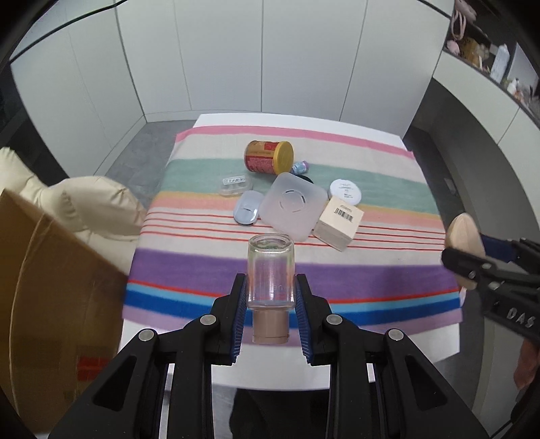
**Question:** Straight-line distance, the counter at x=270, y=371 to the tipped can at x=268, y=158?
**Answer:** Around 28.9 cm, point to point.

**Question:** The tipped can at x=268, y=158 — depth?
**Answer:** 29.4 cm or so.

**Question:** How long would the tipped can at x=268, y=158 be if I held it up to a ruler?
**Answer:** Best guess, 8.1 cm.

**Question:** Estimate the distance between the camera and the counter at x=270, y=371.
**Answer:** I'd say 20.5 cm.

